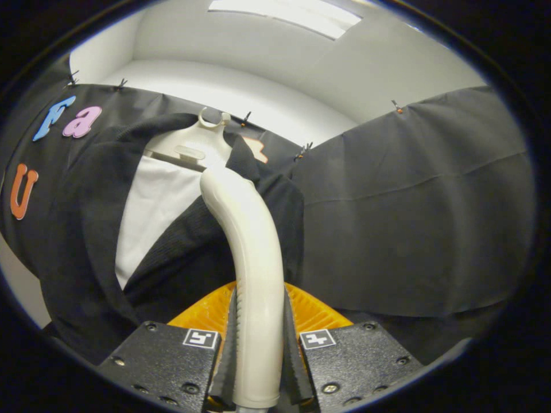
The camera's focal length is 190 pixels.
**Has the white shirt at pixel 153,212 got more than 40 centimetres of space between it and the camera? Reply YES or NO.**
NO.

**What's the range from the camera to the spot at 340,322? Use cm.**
Approximately 7.5 centimetres.

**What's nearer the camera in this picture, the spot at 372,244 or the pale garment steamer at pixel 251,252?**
The pale garment steamer at pixel 251,252 is the nearer one.

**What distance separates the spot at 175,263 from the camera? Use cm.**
I'd say 16.4 centimetres.

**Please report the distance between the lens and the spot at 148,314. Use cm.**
Approximately 13.1 centimetres.

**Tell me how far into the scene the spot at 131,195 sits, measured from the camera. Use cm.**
The depth is 17.9 centimetres.

